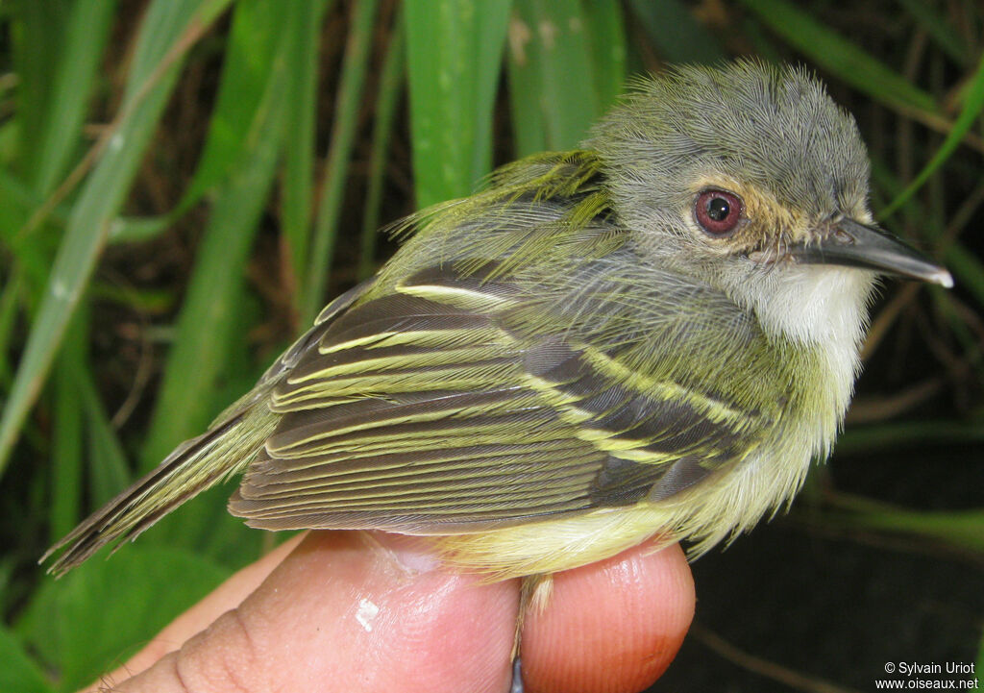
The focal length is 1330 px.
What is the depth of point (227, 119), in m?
0.14
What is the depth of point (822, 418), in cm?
12.1
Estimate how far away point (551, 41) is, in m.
0.14
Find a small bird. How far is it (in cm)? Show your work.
Position in the image: (579, 343)
Opposite edges: (56, 571), (869, 212)
Span in pixels = √((869 − 56)² + (571 − 212)²) = 889 px
Actual span ≈ 7.9 cm
Distance from the camera = focal length × actual span ÷ span in pixels = 1330 × 7.9 ÷ 889 = 11.8 cm
